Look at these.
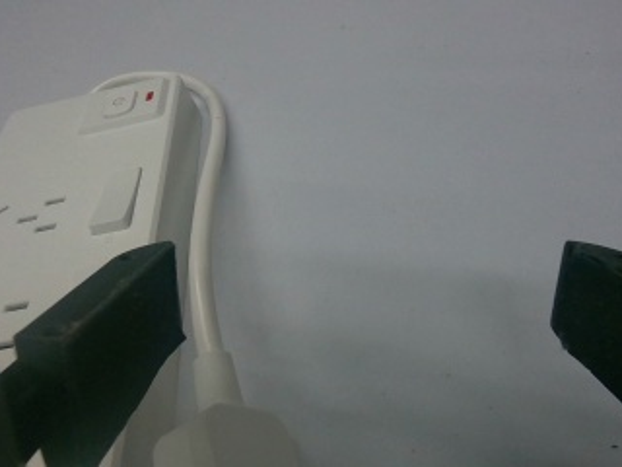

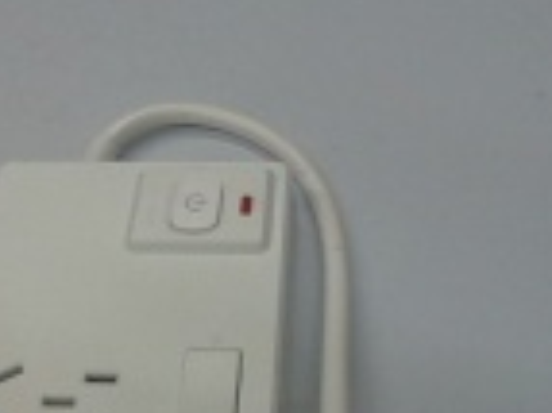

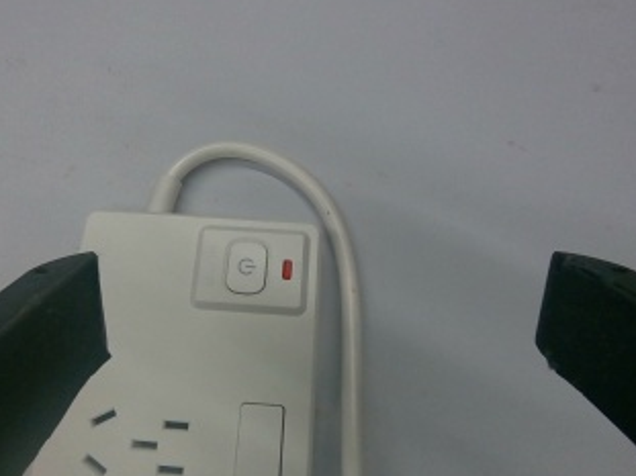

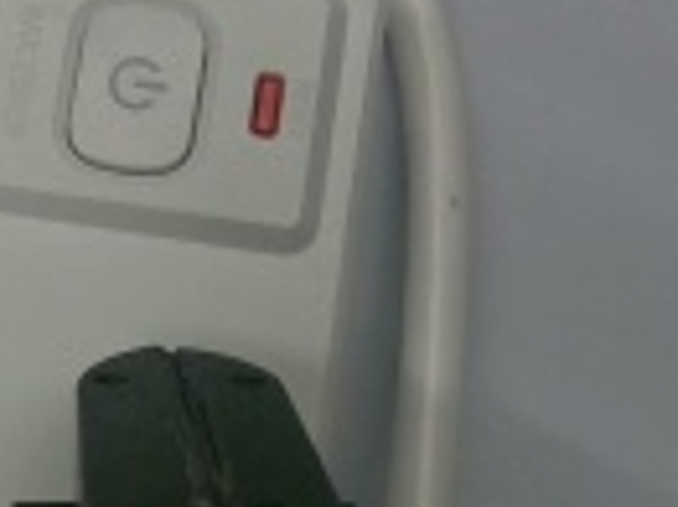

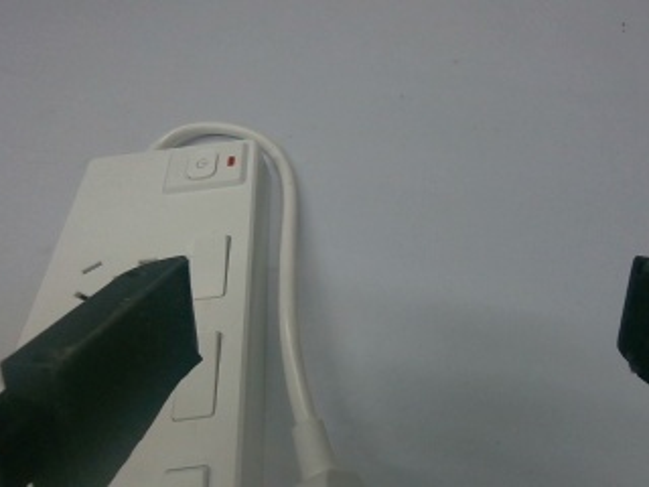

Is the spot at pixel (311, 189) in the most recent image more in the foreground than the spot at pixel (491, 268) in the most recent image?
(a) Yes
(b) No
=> b
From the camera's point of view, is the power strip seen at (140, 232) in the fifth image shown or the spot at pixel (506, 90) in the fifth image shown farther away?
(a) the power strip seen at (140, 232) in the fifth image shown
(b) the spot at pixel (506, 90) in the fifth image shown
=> b
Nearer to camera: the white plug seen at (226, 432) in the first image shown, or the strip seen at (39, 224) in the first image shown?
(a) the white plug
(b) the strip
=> a
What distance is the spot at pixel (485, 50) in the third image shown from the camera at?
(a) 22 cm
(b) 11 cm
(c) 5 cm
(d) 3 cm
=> a
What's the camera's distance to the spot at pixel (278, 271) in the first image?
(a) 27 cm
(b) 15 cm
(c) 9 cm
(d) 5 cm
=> b
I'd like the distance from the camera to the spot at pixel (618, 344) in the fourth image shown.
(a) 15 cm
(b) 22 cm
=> a
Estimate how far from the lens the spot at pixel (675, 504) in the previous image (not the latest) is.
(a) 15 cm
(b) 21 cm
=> a
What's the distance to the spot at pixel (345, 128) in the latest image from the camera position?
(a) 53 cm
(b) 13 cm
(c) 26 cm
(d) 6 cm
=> c
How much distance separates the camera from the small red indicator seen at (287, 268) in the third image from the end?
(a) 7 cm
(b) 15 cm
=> b
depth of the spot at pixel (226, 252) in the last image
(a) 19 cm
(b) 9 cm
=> a
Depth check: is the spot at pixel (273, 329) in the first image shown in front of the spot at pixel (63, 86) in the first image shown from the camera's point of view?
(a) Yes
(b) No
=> a
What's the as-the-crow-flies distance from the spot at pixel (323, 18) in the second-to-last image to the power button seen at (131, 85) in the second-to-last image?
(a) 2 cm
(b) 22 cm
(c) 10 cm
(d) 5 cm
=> a
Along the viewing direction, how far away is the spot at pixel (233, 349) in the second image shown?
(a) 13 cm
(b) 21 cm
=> b
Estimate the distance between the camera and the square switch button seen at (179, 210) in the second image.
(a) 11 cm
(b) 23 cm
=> b
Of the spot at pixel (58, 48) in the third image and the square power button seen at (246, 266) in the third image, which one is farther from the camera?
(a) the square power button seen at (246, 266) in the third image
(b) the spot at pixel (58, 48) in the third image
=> b
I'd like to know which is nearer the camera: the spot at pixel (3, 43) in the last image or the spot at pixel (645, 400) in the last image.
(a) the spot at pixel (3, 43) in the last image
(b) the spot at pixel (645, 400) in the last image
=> b
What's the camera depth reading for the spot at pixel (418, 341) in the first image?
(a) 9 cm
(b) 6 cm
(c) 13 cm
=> c
